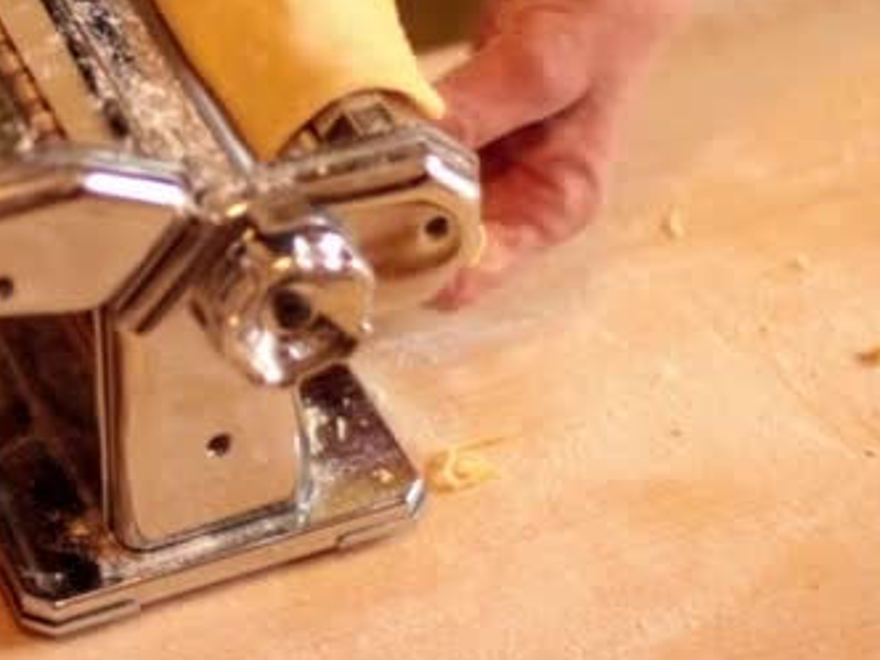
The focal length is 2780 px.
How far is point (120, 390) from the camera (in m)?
0.670
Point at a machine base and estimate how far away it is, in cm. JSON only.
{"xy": [56, 475], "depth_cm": 72.7}
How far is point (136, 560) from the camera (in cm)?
71.1
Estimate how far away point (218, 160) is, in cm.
64.7
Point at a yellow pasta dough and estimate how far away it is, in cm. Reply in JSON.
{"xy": [290, 19], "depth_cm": 67.7}
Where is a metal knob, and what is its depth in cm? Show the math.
Pixel: (287, 295)
Edge pixels: (245, 372), (330, 218)
Size in the image = √((330 - 245)² + (372 - 218)²) = 176 px
Real size ≈ 4.0 cm
Depth = focal length · real size / size in the image = 2780 · 4.0 / 176 = 63.2 cm
